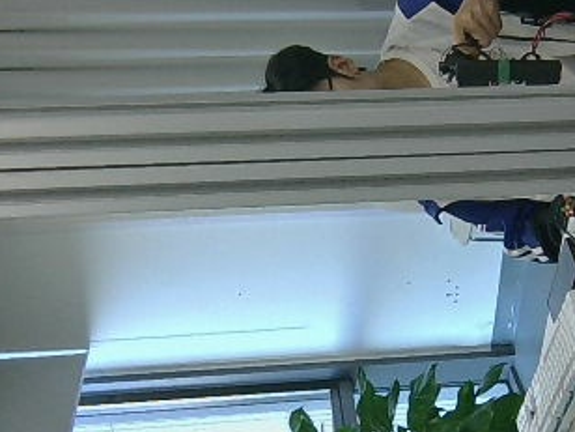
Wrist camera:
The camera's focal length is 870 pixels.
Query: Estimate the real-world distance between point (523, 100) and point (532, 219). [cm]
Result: About 118.4 cm.
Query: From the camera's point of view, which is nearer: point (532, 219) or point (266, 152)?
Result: Closer: point (266, 152)
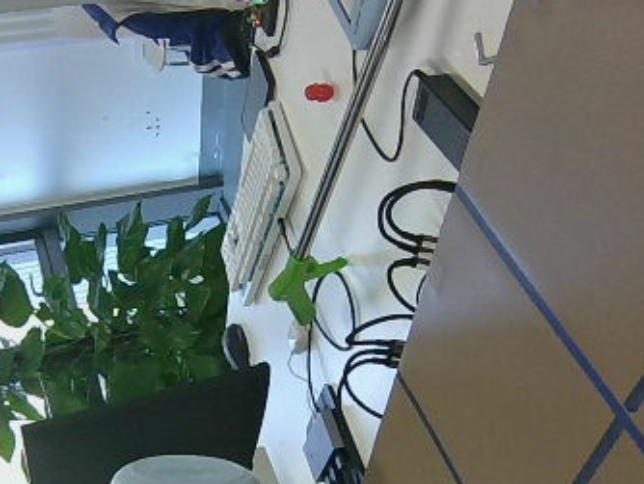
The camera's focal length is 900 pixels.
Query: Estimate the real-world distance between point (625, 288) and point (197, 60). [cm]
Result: About 125.6 cm.
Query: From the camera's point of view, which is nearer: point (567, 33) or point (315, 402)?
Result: Closer: point (567, 33)
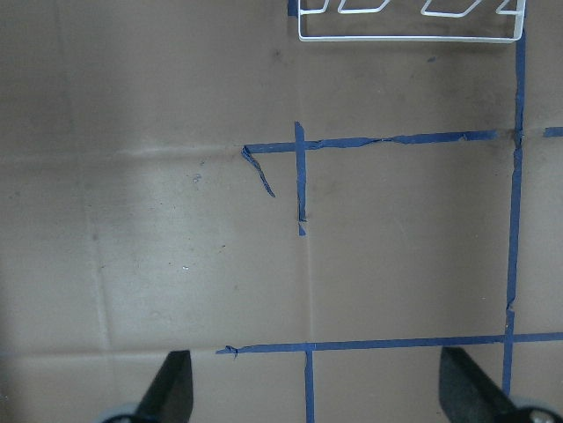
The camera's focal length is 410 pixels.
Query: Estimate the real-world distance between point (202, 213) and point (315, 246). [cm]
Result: About 13.5 cm.
